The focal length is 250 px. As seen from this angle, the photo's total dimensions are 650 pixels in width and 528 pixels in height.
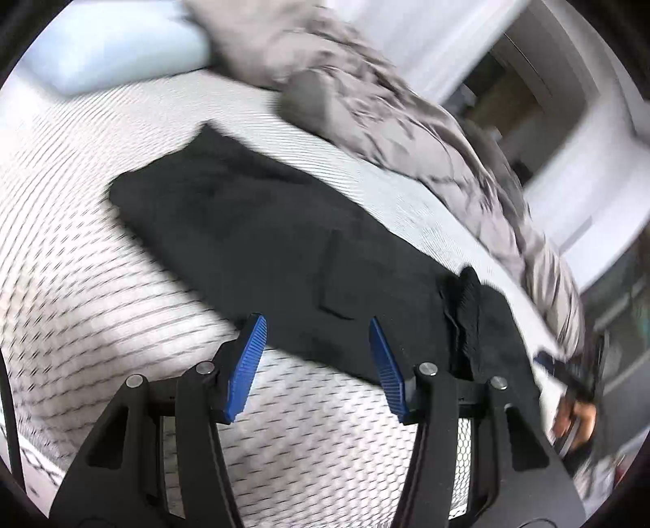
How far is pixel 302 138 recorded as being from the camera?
46.8 centimetres

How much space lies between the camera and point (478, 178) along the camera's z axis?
2.458 ft

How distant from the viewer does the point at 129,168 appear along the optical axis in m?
0.209

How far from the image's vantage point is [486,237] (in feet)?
2.384

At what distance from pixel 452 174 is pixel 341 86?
1.529ft

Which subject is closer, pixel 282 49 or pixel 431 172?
pixel 282 49

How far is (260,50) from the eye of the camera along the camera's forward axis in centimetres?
47.6

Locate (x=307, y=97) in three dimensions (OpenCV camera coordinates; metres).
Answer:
(-0.024, -0.403, 0.525)

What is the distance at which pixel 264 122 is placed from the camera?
0.428 meters

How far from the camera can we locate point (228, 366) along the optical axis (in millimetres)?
73

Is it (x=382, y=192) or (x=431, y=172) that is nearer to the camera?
(x=382, y=192)

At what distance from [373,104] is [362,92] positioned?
53mm

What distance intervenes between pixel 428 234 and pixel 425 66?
184.3 cm

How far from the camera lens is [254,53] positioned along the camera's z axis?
0.475 m

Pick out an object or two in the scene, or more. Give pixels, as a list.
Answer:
- light blue pillow (114, 41)
- ribbed waistband (471, 309)

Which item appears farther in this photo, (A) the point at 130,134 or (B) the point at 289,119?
(B) the point at 289,119

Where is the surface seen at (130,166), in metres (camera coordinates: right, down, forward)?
(-0.213, -0.106, 0.211)

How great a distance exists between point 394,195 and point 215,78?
54.3 cm
